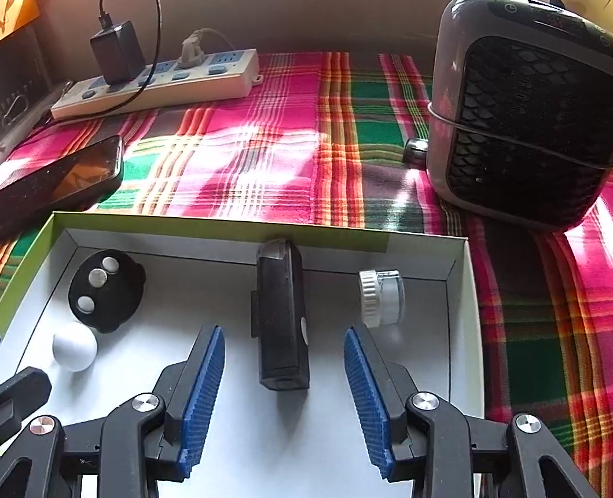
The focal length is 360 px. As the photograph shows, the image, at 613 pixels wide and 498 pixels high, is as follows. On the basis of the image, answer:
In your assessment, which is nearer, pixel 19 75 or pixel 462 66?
pixel 462 66

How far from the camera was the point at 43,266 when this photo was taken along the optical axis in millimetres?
177

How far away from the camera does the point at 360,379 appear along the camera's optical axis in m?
0.099

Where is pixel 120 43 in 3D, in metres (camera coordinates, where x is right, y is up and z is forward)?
(-0.193, 0.218, 0.294)

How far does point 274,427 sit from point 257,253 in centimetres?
8.3

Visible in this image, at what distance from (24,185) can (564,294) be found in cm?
43.4

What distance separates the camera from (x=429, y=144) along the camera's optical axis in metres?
0.198

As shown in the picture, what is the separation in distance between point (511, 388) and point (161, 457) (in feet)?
0.510

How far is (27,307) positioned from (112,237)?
0.072 m

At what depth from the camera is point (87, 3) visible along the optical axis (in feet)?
1.205

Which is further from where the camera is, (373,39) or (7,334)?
(373,39)

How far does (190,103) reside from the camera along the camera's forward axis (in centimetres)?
32.4

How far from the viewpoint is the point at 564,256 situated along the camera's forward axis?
18.5 centimetres

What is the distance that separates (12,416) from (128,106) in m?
0.335

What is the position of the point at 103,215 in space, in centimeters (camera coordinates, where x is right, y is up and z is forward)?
(-11.5, 1.9, 18.0)

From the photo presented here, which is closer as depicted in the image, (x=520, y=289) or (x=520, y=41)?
(x=520, y=41)

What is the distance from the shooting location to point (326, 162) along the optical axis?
248 millimetres

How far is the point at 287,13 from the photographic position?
38.9 cm

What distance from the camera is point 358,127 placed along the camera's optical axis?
0.277 metres

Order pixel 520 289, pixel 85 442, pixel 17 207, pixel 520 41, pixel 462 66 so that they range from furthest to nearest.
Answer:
1. pixel 17 207
2. pixel 520 289
3. pixel 462 66
4. pixel 520 41
5. pixel 85 442

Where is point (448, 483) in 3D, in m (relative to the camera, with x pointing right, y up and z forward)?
(0.028, -0.045, 0.054)

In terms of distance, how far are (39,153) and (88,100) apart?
0.083 metres

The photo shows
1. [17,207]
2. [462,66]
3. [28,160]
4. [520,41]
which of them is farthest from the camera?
[28,160]
